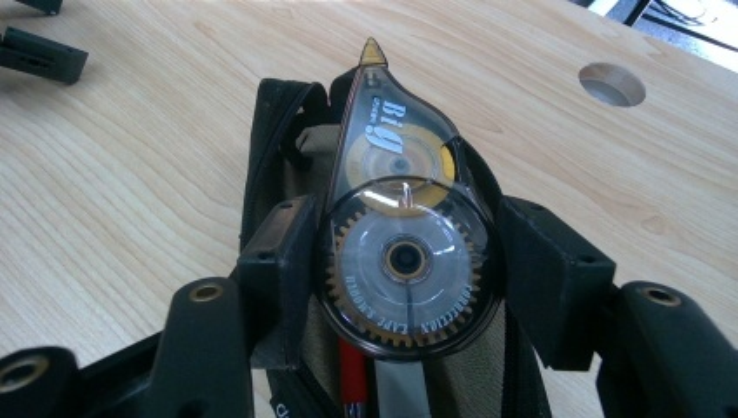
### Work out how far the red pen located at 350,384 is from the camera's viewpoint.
14.6cm

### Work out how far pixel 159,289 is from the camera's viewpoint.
18.5cm

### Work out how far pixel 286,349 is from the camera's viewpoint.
7.5cm

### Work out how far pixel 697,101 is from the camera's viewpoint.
28.2cm

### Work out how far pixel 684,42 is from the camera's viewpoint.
133.7cm

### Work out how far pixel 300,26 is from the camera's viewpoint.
30.1cm

